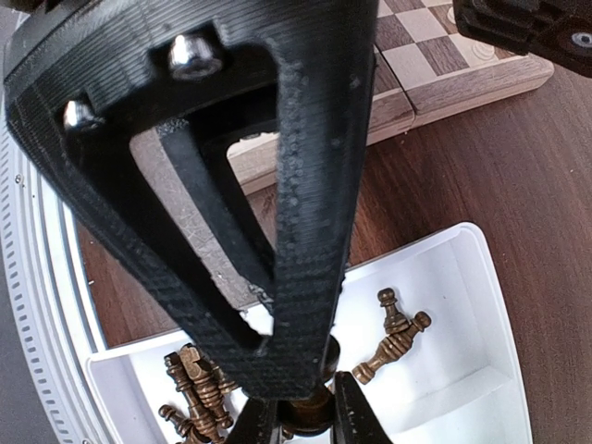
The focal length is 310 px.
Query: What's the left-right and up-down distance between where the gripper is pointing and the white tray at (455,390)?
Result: right by 9.9 cm / down by 8.2 cm
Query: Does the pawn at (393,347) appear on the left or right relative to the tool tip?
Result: right
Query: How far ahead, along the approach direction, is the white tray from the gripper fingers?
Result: 4.6 cm
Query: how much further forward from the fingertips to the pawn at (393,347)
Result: 6.4 cm
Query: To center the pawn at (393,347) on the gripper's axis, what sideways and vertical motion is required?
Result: right by 5.3 cm / down by 5.1 cm
